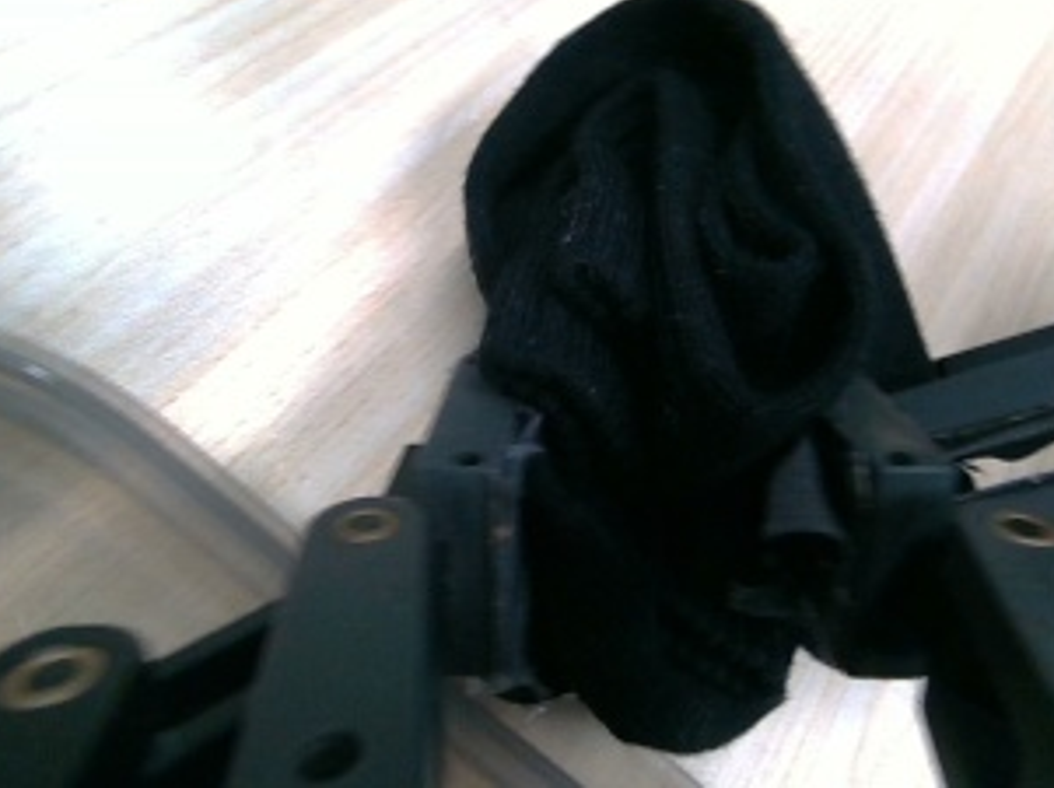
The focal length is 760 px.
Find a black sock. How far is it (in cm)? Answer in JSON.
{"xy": [674, 299], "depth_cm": 7.3}
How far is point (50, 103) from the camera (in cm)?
9.3
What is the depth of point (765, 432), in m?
0.07
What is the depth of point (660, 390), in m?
0.07
